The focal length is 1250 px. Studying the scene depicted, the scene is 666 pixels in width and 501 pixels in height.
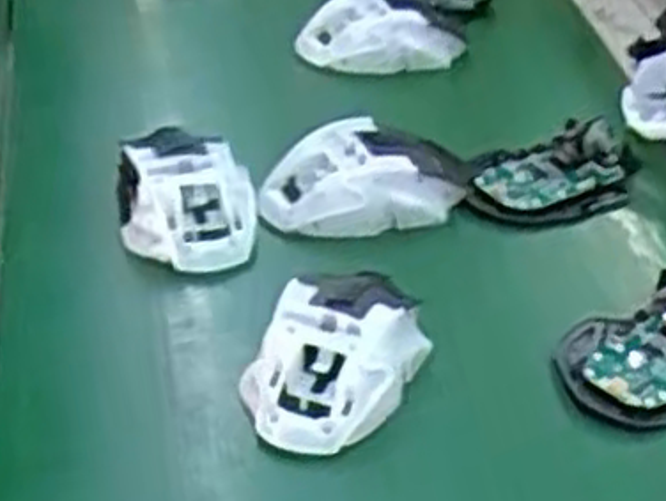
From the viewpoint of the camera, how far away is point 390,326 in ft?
1.79

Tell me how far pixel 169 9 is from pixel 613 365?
0.48 m

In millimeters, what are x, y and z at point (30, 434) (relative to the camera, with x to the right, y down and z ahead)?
(-128, 79, 541)

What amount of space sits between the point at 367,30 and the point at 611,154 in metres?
0.18

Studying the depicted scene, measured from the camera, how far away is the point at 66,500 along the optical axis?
0.51m

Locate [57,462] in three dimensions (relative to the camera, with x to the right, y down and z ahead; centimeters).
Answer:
(-11.3, 8.8, 52.1)

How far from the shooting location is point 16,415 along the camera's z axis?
55.6cm

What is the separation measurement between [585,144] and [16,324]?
0.33 m

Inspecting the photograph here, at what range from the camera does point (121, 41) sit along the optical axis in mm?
947

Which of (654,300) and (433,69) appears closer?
(654,300)

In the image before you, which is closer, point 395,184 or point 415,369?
point 415,369

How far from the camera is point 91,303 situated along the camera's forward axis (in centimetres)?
61.7

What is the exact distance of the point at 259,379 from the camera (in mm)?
537

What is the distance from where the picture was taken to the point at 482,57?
0.84 metres

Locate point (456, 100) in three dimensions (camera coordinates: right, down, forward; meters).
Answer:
(0.082, -0.099, 0.827)

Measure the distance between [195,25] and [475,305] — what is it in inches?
16.38

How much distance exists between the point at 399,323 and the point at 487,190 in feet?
0.50

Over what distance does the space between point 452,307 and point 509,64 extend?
316 mm

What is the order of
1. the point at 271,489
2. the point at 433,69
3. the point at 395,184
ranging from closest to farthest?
the point at 271,489
the point at 395,184
the point at 433,69

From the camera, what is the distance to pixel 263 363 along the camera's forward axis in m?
0.54

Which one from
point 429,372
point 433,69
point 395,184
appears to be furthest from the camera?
point 433,69

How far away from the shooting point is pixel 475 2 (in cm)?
89.2

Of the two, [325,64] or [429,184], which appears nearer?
[429,184]
